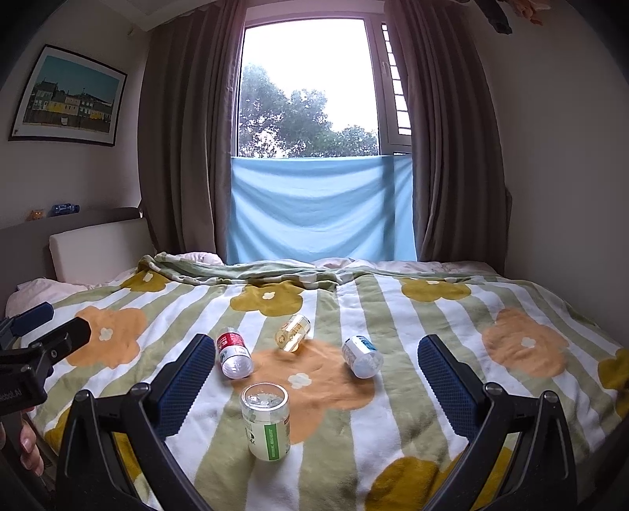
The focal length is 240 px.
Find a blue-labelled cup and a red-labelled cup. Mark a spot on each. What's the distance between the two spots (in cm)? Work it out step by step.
Blue-labelled cup: at (361, 357), depth ≈ 40.3 cm
Red-labelled cup: at (234, 353), depth ≈ 42.1 cm
Gap in the image plane ≈ 23.7 cm
Depth gap = 42.1 − 40.3 = 1.8 cm
Total distance = √(gap in the image plane² + depth gap²) = √(23.7² + 1.8²) = 23.8 cm
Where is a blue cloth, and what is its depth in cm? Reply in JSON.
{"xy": [320, 208], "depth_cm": 129.4}
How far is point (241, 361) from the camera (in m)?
0.423
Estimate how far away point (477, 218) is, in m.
1.111
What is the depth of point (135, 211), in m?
1.031
